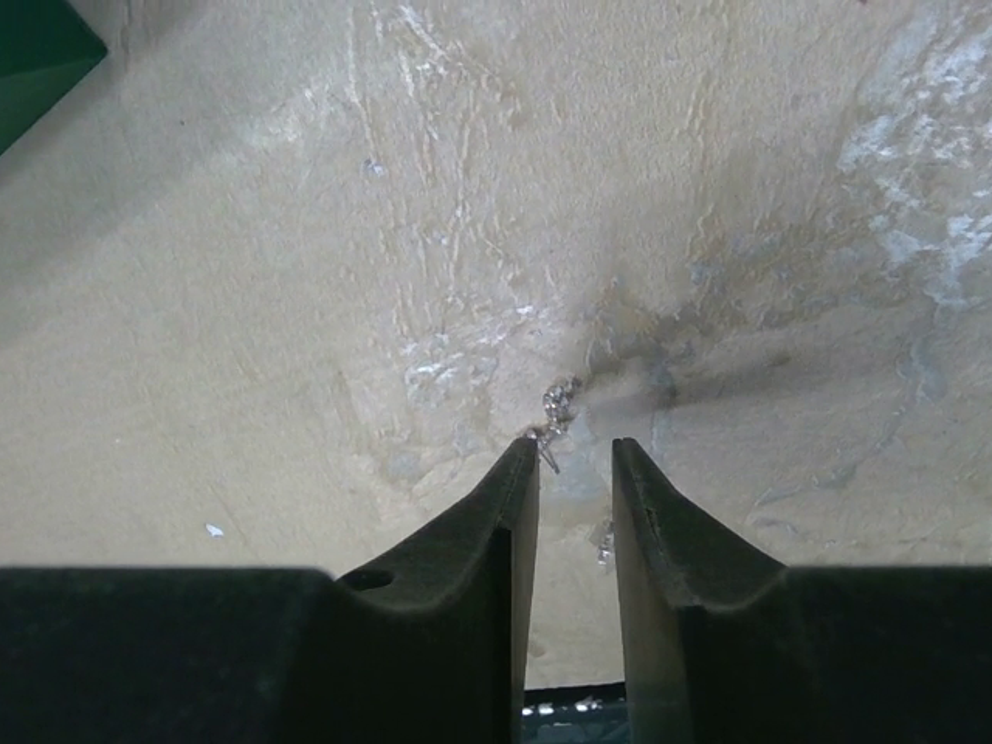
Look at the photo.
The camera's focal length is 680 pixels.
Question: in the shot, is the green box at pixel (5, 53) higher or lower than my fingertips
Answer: higher

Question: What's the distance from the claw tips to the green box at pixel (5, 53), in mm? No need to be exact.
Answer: 128 millimetres

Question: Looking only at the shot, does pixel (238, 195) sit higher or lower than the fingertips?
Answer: higher

